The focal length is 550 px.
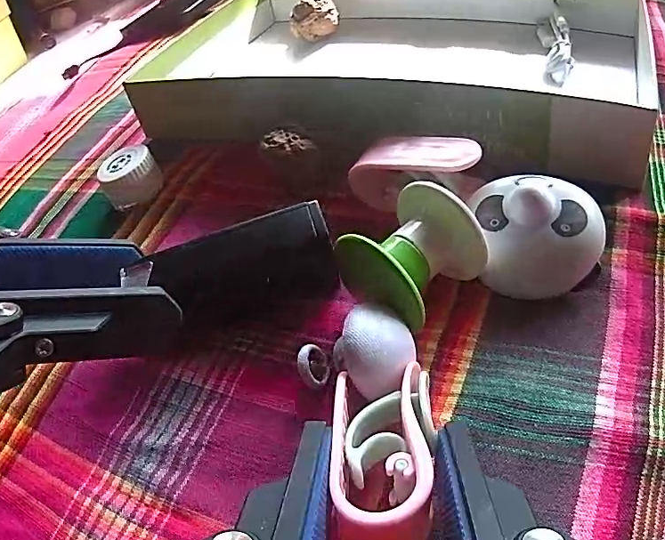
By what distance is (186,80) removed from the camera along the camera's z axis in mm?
235

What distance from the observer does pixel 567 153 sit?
0.601 ft

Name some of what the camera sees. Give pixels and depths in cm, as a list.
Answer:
- green spool toy (409,253): 14.9 cm
- panda toy (539,234): 15.1 cm

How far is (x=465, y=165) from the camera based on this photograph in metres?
0.17

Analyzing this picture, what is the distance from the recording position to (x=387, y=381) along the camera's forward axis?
0.13m

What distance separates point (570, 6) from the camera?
0.27 metres

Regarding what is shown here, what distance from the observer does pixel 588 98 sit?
0.16 meters

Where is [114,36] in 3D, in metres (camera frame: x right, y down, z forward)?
(-0.204, -0.216, 0.446)

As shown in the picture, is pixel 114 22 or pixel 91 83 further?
pixel 114 22

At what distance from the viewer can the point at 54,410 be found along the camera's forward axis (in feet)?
0.55

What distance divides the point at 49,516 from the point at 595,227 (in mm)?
187

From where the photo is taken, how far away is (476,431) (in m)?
0.13

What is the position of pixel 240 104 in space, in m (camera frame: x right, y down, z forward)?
(-0.041, -0.073, 0.234)

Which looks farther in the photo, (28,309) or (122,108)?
(122,108)

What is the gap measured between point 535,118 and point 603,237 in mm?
53

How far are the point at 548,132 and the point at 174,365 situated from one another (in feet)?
0.49

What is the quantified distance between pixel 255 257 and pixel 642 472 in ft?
0.40

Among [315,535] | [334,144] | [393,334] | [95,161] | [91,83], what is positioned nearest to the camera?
[315,535]
